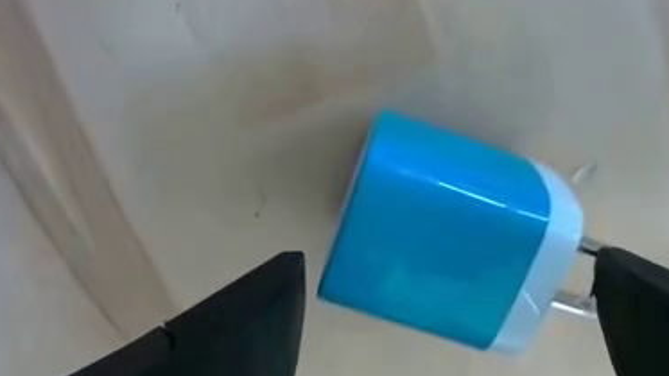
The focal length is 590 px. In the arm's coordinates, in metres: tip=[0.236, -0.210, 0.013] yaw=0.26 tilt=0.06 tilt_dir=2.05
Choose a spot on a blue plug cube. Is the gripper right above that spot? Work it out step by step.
Blue plug cube: pixel (434, 251)
Spot straight below the gripper: (466, 285)
Gap right in the picture ≈ -0.006 m
Gap up in the picture ≈ 0.010 m
Picture right, in the arm's axes = (cos(yaw), sin(yaw)) = (cos(0.26), sin(0.26)) = (0.966, 0.257)
Picture up, in the arm's axes = (-sin(yaw), cos(yaw)) = (-0.257, 0.966)
Move = gap right · picture right + gap up · picture up = -0.006 · (0.966, 0.257) + 0.010 · (-0.257, 0.966) = (-0.008, 0.008) m
Goal = tip + move = (0.236, -0.210) + (-0.008, 0.008) = (0.228, -0.202) m
Distance to move = √((-0.008)² + 0.008²) = 0.011 m
Lined up (within 0.02 m)? 0.011 < 0.02, so yes
